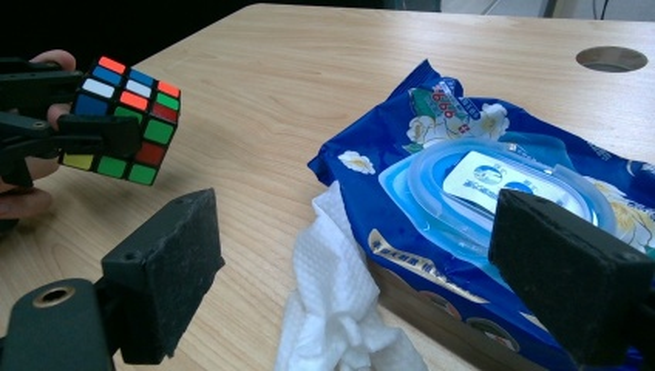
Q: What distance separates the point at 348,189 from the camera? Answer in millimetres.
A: I'd estimate 185 millimetres.
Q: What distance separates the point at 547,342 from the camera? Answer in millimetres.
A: I'd estimate 121 millimetres.
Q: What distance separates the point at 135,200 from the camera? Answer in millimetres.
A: I'd estimate 272 millimetres.
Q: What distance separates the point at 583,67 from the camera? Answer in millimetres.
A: I'd estimate 291 millimetres.
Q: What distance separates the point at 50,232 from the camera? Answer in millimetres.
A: I'd estimate 263 millimetres.
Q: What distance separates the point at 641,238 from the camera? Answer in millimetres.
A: I'd estimate 154 millimetres.
